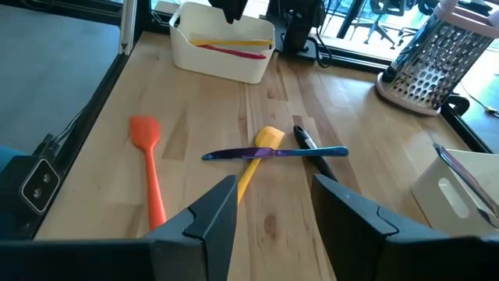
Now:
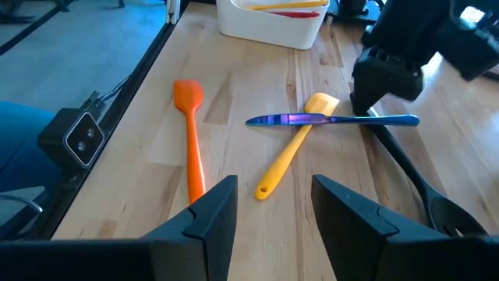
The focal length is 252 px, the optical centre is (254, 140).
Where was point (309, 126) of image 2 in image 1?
[259, 159]
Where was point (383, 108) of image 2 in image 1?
[321, 139]
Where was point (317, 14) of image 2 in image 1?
[264, 57]
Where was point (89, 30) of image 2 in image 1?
[17, 36]
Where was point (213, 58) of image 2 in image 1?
[168, 92]
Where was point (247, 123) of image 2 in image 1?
[203, 158]
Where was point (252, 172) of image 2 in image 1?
hidden
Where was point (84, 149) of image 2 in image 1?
[40, 196]
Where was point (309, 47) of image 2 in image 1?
[258, 81]
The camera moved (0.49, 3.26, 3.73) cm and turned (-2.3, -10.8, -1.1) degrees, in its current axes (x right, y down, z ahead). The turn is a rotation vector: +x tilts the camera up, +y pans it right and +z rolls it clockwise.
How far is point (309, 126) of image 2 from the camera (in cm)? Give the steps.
Match in image 1: (259, 159)
Lens distortion: small
Corrected for the turn = (259, 159) rotated by (2.3, 10.8, 1.1) degrees = (307, 150)
Disparity in y = 150 - 126 = 24 px
Pixels from centre = 150 - 140 = 10 px
Depth = (focal length * move down - pixels from centre * move ahead) / disparity = (252 * 3.26 - 10 * 3.73) / 24 = (821.52 - 37.3) / 24 = 784.22 / 24 = 32.7 cm
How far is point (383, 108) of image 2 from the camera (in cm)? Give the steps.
Match in image 1: (321, 139)
Lens distortion: small
Corrected for the turn = (321, 139) rotated by (2.3, 10.8, 1.1) degrees = (375, 130)
Disparity in y = 130 - 108 = 22 px
Pixels from centre = 130 - 140 = -10 px
Depth = (focal length * move down - pixels from centre * move ahead) / disparity = (252 * 3.26 - (-10) * 3.73) / 22 = (821.52 - (-37.3)) / 22 = 858.82 / 22 = 39.0 cm
